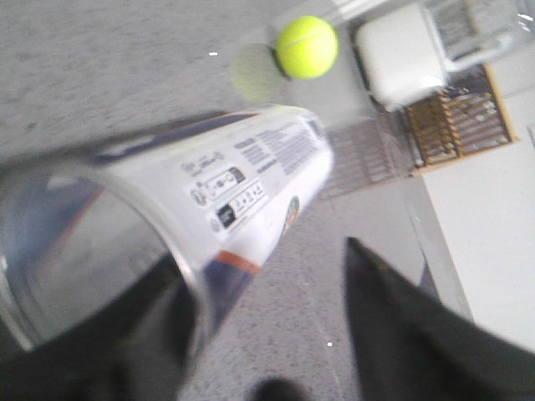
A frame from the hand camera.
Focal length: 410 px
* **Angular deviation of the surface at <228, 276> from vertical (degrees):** 71
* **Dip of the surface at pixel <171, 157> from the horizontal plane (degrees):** 35
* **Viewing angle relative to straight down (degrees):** 64
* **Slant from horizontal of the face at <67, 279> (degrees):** 10
